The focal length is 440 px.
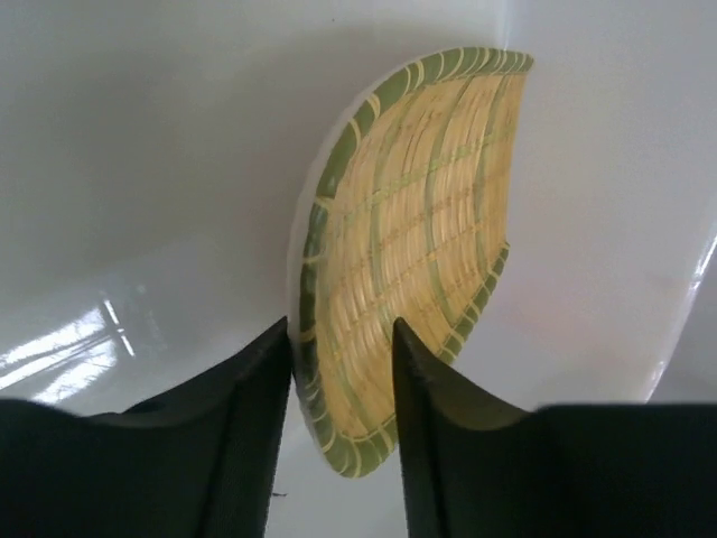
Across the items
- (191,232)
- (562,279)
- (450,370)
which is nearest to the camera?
(450,370)

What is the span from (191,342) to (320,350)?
0.248ft

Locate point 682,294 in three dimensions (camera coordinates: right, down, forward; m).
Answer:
(0.186, 0.012, 0.250)

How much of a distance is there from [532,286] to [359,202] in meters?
0.203

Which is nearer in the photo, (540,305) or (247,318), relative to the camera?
(247,318)

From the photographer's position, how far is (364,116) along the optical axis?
0.122 metres

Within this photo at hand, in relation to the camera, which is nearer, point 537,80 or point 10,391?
point 10,391

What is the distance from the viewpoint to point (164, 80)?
0.454 ft

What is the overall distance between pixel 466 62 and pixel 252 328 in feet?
0.470

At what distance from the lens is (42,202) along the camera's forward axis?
0.418ft

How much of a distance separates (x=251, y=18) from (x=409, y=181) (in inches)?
3.31

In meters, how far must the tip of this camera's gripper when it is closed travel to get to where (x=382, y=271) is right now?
0.039

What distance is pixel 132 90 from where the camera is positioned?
13.3 cm

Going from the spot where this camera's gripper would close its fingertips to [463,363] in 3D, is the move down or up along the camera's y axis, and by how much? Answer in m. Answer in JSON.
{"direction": "down", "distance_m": 0.046}

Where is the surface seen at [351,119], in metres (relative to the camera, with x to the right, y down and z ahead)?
(-0.002, -0.042, 0.119)

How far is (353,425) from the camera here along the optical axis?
0.503 ft

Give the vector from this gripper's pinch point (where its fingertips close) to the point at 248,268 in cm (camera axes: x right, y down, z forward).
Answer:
(-4.1, -1.9, 3.7)

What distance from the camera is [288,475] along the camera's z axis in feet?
0.859

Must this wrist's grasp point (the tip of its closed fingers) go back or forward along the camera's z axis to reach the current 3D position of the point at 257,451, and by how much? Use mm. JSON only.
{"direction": "back", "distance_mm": 54}

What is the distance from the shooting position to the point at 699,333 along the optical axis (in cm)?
65.2

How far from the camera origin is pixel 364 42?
0.186 metres

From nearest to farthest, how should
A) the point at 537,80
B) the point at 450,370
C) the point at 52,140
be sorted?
the point at 450,370 < the point at 52,140 < the point at 537,80

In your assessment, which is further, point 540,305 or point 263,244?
point 540,305

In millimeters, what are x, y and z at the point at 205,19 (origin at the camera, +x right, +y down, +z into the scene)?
(-49, -82, 140)

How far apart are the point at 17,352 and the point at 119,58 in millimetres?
96

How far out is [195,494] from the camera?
0.063 metres
